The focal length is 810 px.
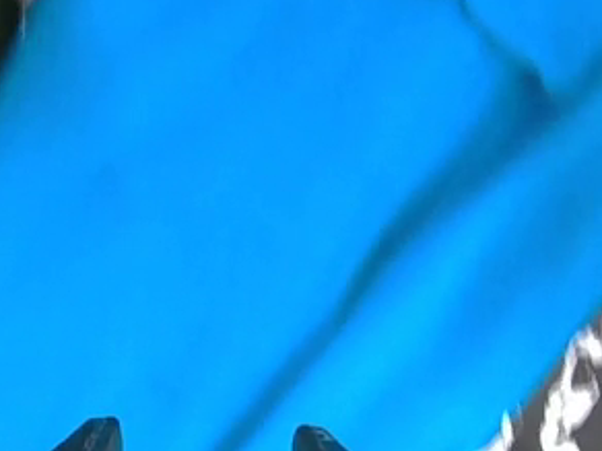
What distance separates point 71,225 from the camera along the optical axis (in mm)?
208

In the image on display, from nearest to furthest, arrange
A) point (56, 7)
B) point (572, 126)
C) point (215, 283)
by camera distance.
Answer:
1. point (56, 7)
2. point (215, 283)
3. point (572, 126)

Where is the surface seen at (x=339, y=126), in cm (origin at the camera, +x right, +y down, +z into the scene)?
(1.0, -2.7, 23.2)

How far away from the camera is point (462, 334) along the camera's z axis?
28.3 cm

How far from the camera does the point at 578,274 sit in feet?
0.97

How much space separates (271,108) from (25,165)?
0.07m

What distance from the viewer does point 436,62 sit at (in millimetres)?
237

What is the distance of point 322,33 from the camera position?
0.22 m

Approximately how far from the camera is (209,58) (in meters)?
0.21

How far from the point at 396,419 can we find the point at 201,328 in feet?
0.29

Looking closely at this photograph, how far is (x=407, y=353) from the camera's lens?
0.28 meters

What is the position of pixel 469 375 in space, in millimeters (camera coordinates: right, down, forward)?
(60, 55, 294)

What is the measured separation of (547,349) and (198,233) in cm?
15.3

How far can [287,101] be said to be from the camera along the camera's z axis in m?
0.22

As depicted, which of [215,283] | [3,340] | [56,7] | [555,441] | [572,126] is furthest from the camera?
[555,441]

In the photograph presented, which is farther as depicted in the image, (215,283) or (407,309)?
(407,309)

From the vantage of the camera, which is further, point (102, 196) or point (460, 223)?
point (460, 223)

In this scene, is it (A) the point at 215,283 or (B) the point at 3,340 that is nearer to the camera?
(B) the point at 3,340

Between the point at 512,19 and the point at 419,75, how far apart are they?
0.03 m

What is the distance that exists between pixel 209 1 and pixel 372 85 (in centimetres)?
5.4

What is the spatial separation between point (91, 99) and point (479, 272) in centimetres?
14.0

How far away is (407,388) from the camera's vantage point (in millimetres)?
283

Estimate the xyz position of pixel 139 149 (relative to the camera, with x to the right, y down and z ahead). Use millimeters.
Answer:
(-42, -19, 208)
